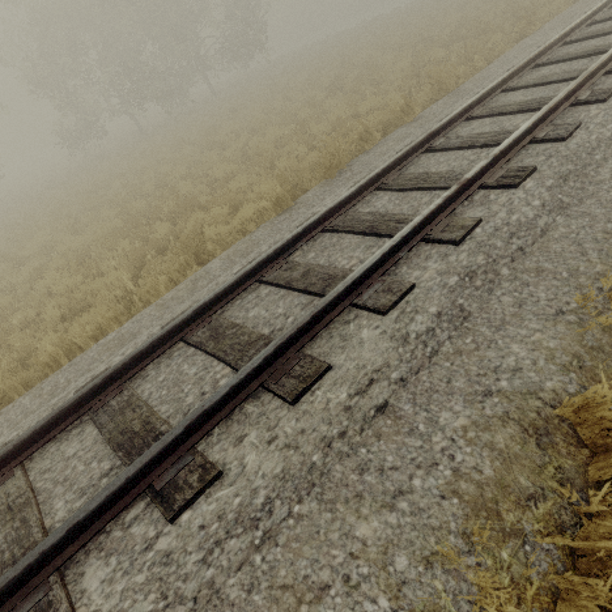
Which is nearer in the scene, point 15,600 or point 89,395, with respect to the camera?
point 15,600

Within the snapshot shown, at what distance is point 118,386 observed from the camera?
4.25m

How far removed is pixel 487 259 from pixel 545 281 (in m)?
0.56

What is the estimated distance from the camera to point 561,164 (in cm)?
519

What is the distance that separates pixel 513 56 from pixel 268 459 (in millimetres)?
11579

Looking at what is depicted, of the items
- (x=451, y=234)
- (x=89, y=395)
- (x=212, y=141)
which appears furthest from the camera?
(x=212, y=141)

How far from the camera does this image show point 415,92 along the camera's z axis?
39.2 feet

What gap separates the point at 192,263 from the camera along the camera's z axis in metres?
7.34

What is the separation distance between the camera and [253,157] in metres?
13.2

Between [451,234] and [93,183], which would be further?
[93,183]

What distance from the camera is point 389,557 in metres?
2.29

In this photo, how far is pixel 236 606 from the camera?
230cm

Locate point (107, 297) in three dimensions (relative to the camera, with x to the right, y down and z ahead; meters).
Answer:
(-3.64, -0.13, 7.47)

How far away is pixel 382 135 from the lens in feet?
32.9

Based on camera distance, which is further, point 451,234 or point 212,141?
point 212,141

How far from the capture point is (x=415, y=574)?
2213 millimetres

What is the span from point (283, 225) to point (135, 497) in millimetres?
4984

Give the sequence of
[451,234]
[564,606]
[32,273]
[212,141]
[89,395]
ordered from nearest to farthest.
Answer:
[564,606]
[89,395]
[451,234]
[32,273]
[212,141]

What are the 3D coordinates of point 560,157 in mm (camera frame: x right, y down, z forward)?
(2963, -1709, 5300)

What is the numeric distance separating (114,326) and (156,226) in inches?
192

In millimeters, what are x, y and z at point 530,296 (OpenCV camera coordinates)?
(1896, -63, 3719)
